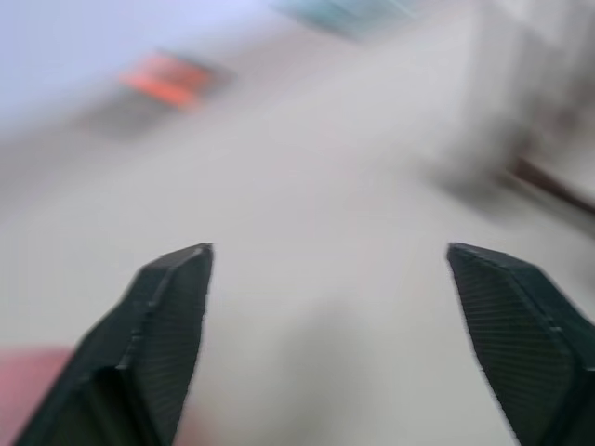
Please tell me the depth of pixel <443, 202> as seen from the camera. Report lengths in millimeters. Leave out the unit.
205
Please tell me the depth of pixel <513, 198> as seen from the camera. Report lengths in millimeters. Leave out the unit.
197
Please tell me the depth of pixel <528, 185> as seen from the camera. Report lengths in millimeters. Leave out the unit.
200
